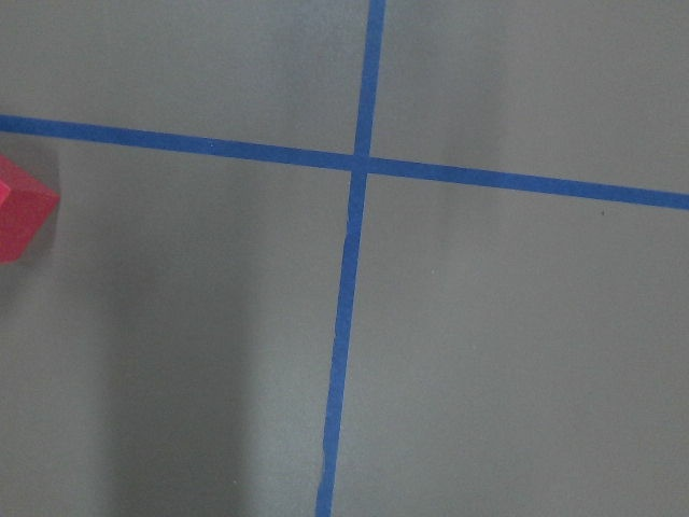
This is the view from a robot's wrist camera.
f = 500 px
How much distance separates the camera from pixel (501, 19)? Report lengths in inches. 12 inches.
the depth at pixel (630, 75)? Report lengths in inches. 13 inches.
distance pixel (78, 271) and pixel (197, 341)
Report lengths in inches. 3 inches.
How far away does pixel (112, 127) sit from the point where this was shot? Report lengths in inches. 12 inches.
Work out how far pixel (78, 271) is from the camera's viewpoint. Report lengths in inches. 12 inches.
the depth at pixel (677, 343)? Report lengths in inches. 13 inches.
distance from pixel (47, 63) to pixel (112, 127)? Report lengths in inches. 2 inches.
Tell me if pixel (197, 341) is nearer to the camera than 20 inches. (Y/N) Y.
